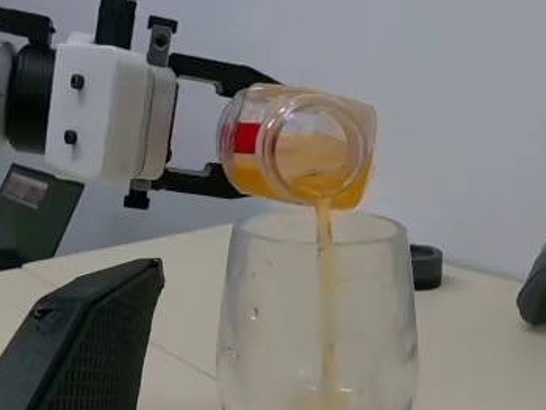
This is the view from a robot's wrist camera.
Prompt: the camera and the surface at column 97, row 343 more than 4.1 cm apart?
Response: Yes

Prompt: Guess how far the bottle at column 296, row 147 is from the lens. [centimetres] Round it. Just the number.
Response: 22

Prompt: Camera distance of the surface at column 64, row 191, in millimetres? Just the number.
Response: 910

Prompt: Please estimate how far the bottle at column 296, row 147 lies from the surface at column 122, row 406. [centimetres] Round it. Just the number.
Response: 15

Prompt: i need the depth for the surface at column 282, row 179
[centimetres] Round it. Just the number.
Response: 22

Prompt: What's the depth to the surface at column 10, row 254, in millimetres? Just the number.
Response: 954

